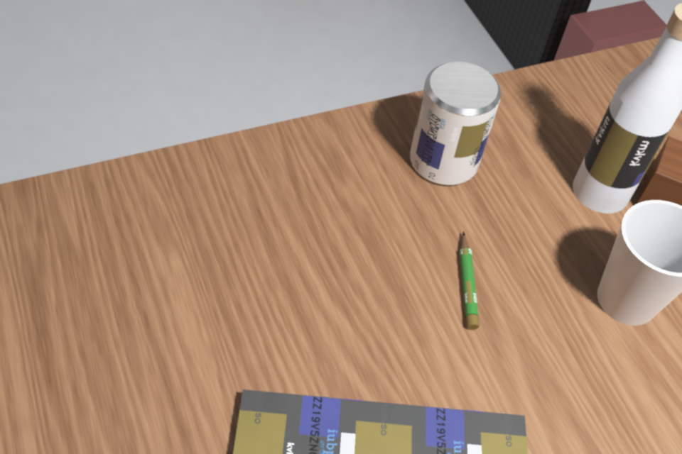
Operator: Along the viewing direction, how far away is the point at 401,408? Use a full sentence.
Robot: The distance from the camera to the point at 401,408 is 67.5 cm.
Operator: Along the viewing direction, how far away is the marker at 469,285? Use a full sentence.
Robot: The camera sees the marker at 469,285 at a depth of 75.6 cm.
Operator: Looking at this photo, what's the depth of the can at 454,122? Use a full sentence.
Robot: In this image, the depth of the can at 454,122 is roughly 76.7 cm.
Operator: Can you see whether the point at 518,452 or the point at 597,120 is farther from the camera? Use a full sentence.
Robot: Out of the point at 518,452 and the point at 597,120, the one further from the camera is the point at 597,120.
